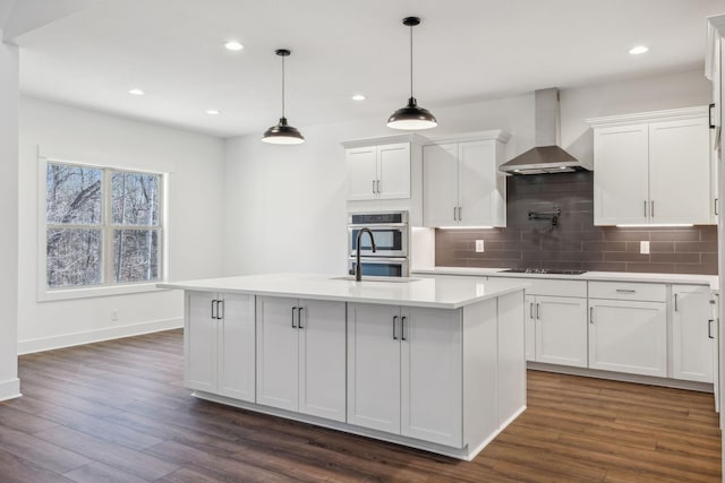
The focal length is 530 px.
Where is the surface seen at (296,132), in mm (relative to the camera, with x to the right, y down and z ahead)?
(-516, -847, 4105)

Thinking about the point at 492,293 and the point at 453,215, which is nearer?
the point at 492,293

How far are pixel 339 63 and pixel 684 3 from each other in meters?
2.53

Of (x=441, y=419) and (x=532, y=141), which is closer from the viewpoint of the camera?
(x=441, y=419)

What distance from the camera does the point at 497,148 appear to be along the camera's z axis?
5301mm

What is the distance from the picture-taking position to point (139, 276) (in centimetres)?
688

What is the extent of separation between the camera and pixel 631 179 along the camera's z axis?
4.63 metres

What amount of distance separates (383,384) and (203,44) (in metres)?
2.88

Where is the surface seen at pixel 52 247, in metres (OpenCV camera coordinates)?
(-3.48, 0.06, 5.93)

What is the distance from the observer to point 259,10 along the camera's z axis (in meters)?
3.46

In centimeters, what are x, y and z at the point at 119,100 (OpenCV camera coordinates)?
(-262, -153, 568)

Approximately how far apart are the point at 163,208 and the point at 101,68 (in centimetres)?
275

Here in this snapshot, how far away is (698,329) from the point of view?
13.5 ft

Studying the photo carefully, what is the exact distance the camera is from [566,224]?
5227 mm

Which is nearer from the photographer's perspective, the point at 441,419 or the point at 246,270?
the point at 441,419

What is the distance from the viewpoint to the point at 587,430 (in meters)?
3.29

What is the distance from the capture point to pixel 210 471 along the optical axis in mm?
2723

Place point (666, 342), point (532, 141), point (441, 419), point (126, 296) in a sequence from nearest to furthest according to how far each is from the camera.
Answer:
1. point (441, 419)
2. point (666, 342)
3. point (532, 141)
4. point (126, 296)

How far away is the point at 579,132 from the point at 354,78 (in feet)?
7.44

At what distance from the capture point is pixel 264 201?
743 cm

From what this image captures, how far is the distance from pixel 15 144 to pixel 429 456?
12.6 ft

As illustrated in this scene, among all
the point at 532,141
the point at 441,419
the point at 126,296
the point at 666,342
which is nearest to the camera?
the point at 441,419

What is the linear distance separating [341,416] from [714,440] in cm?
221
